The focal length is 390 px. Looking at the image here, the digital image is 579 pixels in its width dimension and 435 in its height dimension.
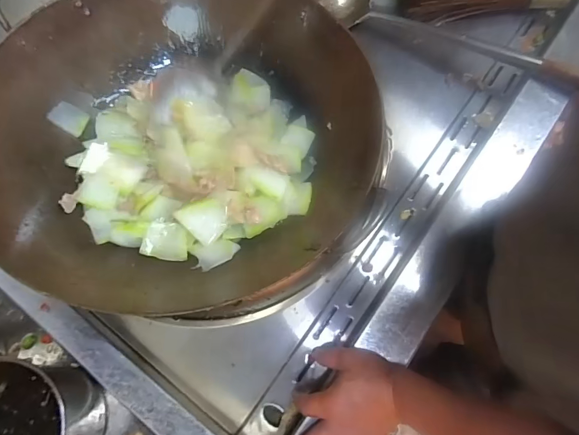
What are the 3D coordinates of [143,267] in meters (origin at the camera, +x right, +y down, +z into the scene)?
(-0.174, 0.059, 0.476)

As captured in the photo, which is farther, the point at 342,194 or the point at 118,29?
the point at 118,29

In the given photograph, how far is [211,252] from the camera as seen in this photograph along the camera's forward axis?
1.605 ft

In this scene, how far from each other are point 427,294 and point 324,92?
1.039 feet

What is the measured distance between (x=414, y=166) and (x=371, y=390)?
336mm

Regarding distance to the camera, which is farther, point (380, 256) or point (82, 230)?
point (380, 256)

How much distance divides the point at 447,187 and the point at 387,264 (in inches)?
5.86

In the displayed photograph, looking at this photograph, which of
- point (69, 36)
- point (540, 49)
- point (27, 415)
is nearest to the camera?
point (27, 415)

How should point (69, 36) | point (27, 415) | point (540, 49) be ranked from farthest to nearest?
point (540, 49), point (69, 36), point (27, 415)

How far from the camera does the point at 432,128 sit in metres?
0.607

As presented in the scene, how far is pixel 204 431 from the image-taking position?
485 millimetres

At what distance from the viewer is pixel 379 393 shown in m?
0.421

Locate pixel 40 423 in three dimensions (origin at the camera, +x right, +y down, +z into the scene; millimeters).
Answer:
(-278, 231, 460)

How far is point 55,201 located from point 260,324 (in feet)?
1.014

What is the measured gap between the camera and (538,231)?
0.321 m

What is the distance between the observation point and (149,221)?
507mm

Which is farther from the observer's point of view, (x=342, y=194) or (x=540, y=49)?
(x=540, y=49)

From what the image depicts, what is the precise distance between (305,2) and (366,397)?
512mm

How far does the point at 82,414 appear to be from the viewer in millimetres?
467

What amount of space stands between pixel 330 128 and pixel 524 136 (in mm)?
280

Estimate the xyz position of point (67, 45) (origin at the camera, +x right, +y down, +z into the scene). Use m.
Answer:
(-0.306, -0.238, 0.553)

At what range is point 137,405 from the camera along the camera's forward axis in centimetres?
48.9

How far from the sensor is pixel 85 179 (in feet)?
1.705
